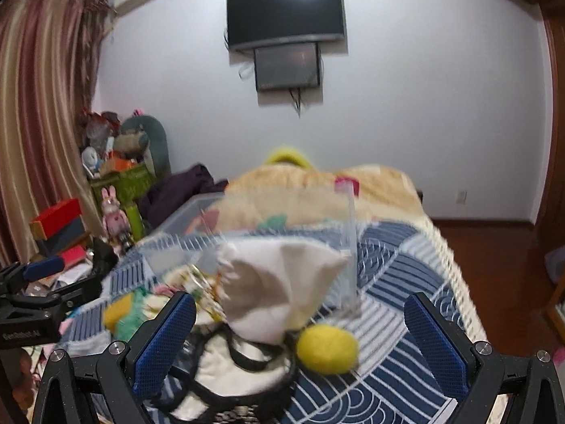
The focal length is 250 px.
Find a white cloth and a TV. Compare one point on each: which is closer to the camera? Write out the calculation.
White cloth: at (273, 285), depth ≈ 18.1 cm
TV: at (284, 13), depth ≈ 108.9 cm
Compare the depths: 18.1 < 108.9
Closer: white cloth
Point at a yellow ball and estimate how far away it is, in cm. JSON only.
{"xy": [328, 349], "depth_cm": 16.3}
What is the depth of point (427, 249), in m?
0.283
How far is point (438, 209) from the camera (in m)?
1.611
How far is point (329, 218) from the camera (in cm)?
38.2
